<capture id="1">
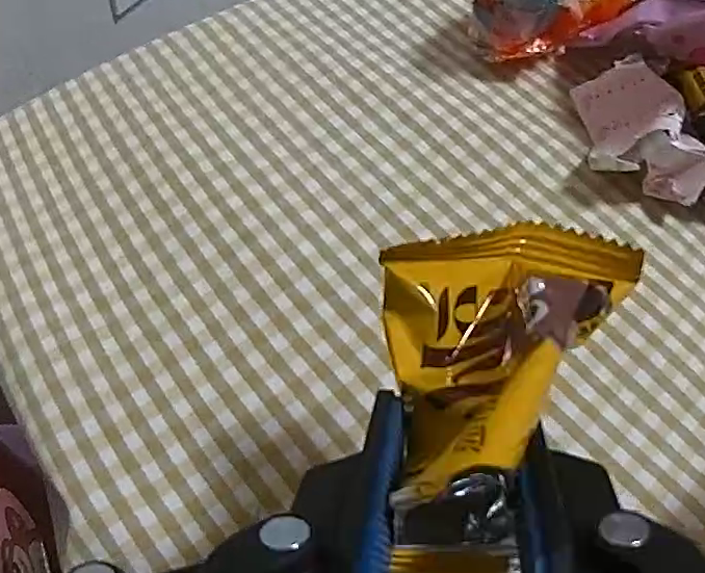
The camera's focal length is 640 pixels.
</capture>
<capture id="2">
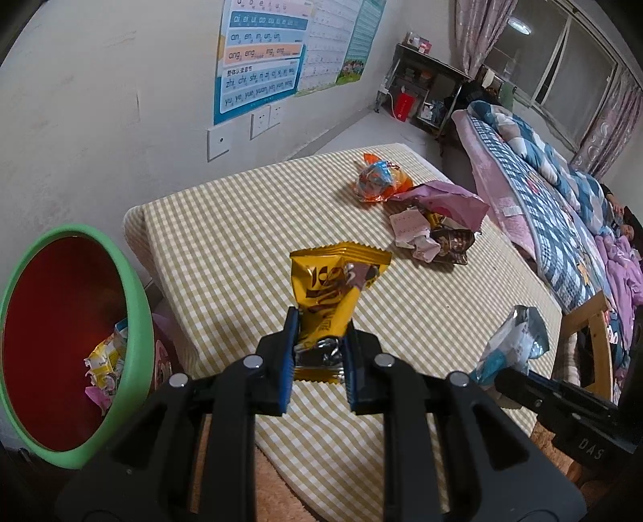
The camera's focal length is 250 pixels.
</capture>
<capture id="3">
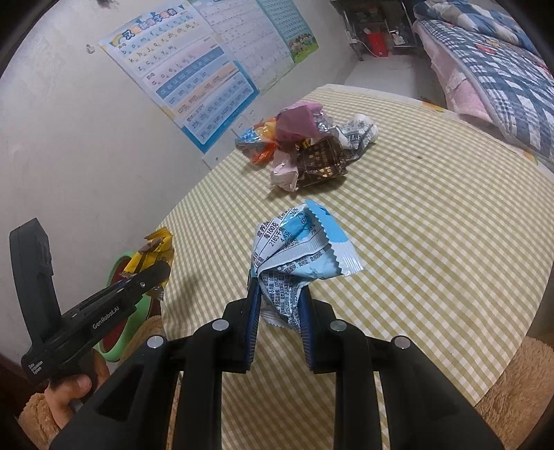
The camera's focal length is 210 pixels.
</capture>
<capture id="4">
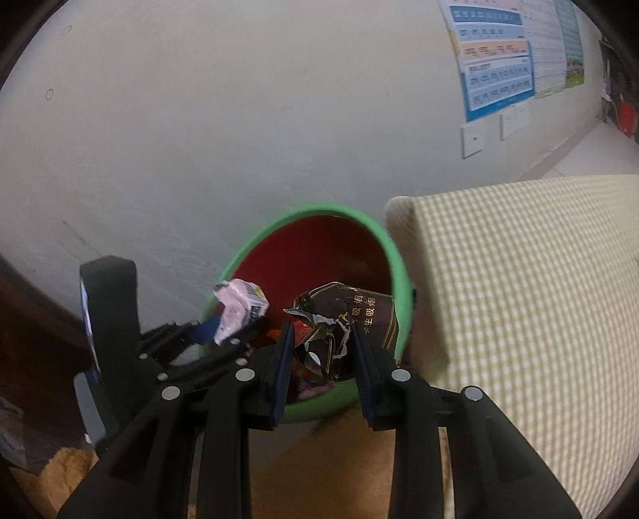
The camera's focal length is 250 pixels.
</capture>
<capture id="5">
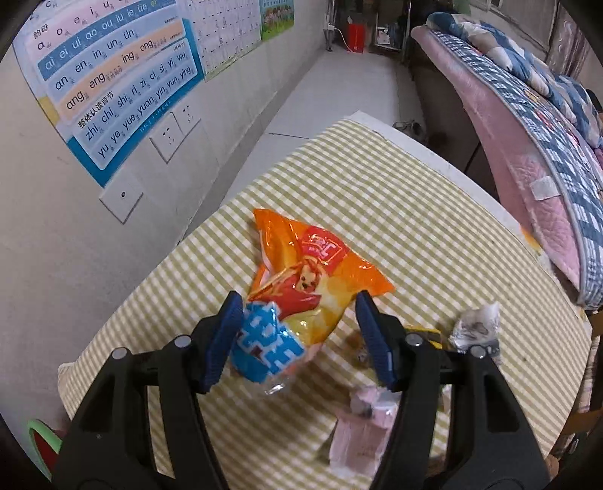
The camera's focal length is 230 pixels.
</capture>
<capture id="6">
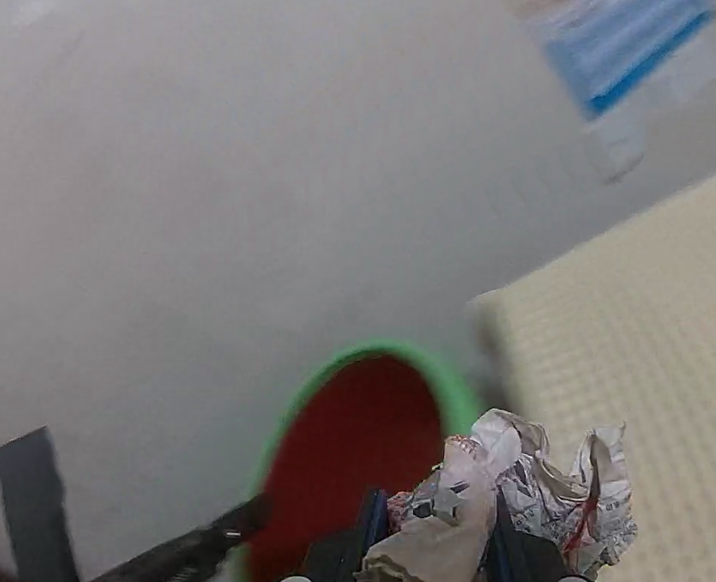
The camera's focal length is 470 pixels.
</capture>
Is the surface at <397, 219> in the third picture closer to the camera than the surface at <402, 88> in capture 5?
Yes
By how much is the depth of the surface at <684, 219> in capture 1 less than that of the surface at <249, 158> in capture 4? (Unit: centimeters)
8.8 centimeters
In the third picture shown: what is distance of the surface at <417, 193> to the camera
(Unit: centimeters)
18.4 centimeters
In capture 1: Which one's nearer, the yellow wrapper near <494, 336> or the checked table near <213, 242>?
The yellow wrapper
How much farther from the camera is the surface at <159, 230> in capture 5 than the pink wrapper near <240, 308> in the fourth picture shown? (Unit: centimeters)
29.5 centimeters
